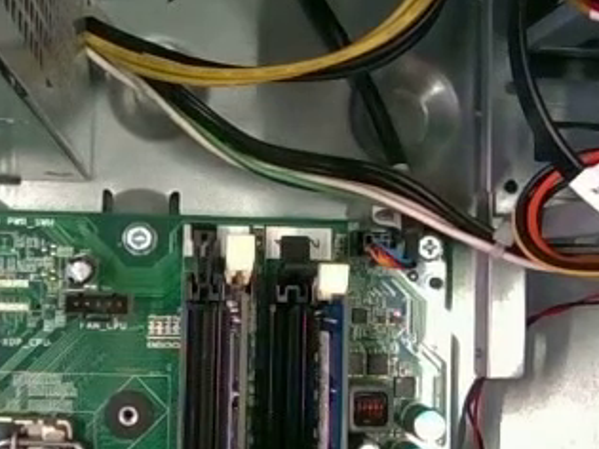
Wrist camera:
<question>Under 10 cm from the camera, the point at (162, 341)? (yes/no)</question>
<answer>no</answer>
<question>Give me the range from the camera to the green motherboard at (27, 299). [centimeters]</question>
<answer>17.7 cm</answer>
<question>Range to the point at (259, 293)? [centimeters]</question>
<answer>17.8 cm</answer>
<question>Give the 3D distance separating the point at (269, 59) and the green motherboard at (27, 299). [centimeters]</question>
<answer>8.9 cm</answer>
